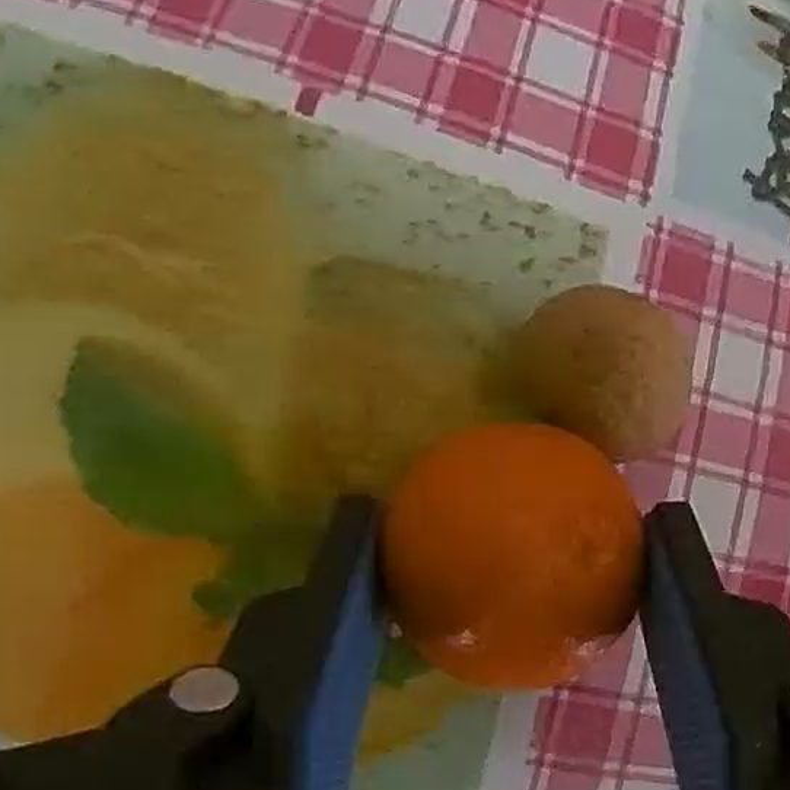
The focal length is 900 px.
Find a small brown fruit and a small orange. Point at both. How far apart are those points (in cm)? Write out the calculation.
Small brown fruit: pixel (598, 356), depth ≈ 12.2 cm
Small orange: pixel (507, 534), depth ≈ 10.1 cm
Difference in the image plane ≈ 2.3 cm
Depth difference = 12.2 - 10.1 = 2.1 cm
Straight-line distance = sqrt(difference in the image plane^2 + depth difference^2) = sqrt(2.3^2 + 2.1^2) = 3.1 cm
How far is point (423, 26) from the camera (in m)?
0.153
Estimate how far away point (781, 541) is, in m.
0.148
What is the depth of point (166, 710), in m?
0.068
